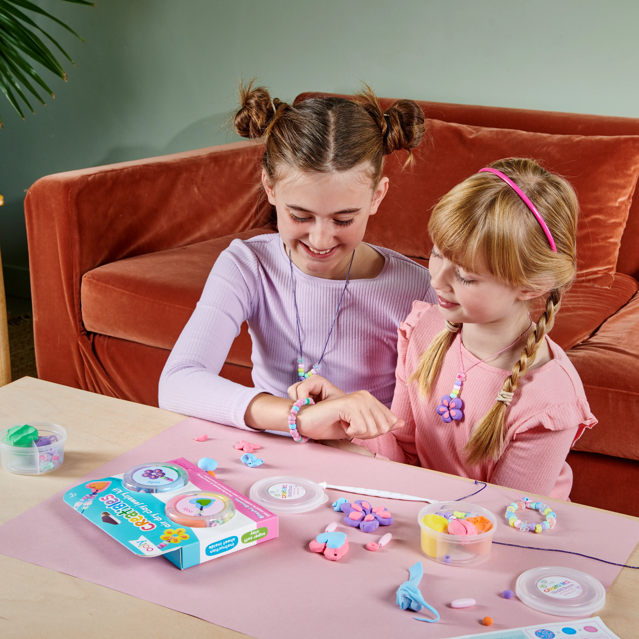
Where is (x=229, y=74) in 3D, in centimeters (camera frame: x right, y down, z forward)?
(-35, -96, 271)

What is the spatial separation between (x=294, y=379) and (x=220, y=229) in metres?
1.20

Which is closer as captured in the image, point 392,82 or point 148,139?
point 392,82

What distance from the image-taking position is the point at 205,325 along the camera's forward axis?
1154 mm

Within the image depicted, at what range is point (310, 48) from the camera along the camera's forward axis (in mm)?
2541

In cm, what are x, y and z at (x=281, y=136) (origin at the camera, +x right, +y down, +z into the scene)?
(-6, -29, 111)

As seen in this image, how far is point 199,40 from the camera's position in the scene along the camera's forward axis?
2.72m

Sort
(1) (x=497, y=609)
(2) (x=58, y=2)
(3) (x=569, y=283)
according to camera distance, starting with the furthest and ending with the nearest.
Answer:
(2) (x=58, y=2)
(3) (x=569, y=283)
(1) (x=497, y=609)

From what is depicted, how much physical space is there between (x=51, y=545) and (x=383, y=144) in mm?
784

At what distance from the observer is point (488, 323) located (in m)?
1.04

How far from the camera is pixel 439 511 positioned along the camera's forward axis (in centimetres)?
72

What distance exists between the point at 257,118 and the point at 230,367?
32.8 inches

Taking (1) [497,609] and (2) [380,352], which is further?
(2) [380,352]

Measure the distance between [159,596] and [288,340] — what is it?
71 cm

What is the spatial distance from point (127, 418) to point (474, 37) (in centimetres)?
185

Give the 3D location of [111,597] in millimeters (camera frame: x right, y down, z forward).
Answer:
(-180, 240, 601)

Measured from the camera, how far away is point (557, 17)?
2125 millimetres

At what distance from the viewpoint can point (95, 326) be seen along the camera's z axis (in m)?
2.01

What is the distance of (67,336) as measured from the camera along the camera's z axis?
6.72 feet

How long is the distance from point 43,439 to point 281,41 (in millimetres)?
2122

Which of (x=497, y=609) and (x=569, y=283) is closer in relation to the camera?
(x=497, y=609)

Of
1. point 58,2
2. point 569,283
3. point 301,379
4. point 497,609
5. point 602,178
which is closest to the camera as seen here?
point 497,609

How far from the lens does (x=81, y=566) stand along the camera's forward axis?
0.64 metres
